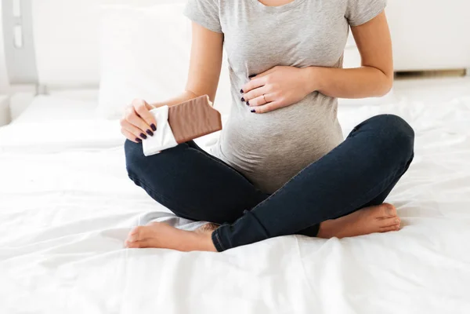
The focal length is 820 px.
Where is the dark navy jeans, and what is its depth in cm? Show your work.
Pixel: (294, 199)
Edges: (153, 197), (406, 169)
Apparent size = sqrt((406 - 153)**2 + (197 - 169)**2) = 255 px
Physical size ~ 61.0 cm
Depth = focal length * physical size / apparent size = 820 * 61.0 / 255 = 196.2 cm
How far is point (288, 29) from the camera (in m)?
2.054
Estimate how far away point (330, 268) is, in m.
1.799
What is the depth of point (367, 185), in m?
1.930
